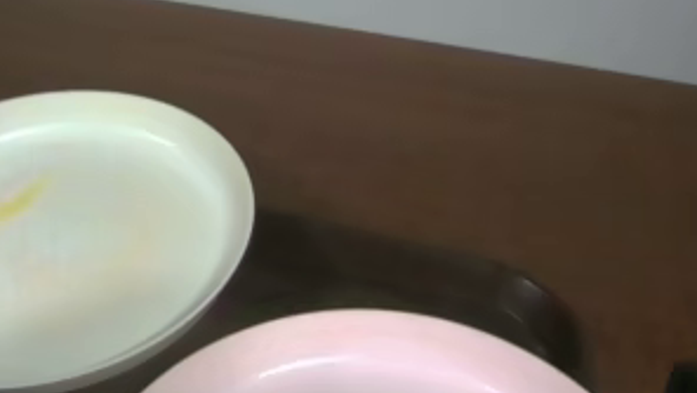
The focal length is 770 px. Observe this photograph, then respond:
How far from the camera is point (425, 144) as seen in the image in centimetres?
49.0

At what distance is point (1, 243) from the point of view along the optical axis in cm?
35.6

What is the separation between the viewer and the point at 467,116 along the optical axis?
0.528m

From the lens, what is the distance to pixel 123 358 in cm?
30.3

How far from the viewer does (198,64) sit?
554 millimetres

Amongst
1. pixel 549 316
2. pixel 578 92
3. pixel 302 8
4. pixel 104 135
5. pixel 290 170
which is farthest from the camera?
pixel 302 8

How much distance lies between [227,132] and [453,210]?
0.490ft

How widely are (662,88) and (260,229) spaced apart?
35.9cm

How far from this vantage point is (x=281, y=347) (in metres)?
0.305

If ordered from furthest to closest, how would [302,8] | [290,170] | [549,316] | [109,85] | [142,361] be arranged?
1. [302,8]
2. [109,85]
3. [290,170]
4. [549,316]
5. [142,361]

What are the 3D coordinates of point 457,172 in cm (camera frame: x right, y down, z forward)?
(6.5, -1.5, 46.7)

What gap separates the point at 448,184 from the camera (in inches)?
17.97

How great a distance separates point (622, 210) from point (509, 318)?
5.14 inches

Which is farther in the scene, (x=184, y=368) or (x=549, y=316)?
(x=549, y=316)

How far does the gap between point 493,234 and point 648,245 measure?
8.3 centimetres

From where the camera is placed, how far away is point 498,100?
553 millimetres

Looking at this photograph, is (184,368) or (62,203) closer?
(184,368)

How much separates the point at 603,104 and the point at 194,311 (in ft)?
1.198

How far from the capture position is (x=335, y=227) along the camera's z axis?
406 millimetres

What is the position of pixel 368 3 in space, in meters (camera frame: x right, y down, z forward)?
(0.016, -0.159, 0.620)

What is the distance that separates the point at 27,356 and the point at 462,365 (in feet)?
0.574

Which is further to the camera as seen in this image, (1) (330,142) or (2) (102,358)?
(1) (330,142)

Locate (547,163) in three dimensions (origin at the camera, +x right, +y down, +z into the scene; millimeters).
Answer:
(123, -22, 488)
